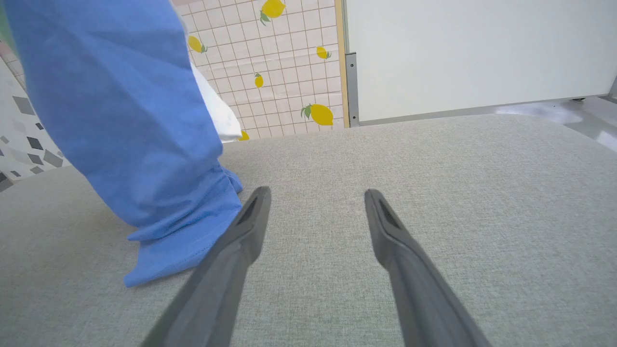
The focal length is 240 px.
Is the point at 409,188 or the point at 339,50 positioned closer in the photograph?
the point at 409,188

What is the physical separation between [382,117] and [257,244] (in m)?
1.101

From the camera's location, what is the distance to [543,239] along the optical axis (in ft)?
0.585

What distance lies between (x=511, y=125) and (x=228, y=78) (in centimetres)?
81.7

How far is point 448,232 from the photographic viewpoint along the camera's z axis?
7.43 inches

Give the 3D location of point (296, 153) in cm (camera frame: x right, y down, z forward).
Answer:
(-1.6, -2.8, 34.2)

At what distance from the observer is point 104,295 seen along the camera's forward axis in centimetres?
19.1

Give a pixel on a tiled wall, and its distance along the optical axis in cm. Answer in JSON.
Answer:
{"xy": [289, 73], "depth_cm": 82.3}

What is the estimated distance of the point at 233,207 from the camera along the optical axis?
242 mm

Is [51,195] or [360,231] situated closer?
[360,231]

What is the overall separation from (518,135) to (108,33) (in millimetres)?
449

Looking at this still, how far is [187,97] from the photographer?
20.1 cm

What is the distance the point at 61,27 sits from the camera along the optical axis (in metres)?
0.135

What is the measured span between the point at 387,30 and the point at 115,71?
38.67 inches

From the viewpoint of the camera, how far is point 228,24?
0.750m

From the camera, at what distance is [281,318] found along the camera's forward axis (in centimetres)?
15.6

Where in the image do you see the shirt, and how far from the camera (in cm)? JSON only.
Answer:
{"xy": [120, 121], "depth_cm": 17.4}

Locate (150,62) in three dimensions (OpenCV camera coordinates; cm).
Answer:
(-11.8, -8.3, 17.5)

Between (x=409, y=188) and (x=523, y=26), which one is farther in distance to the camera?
(x=523, y=26)
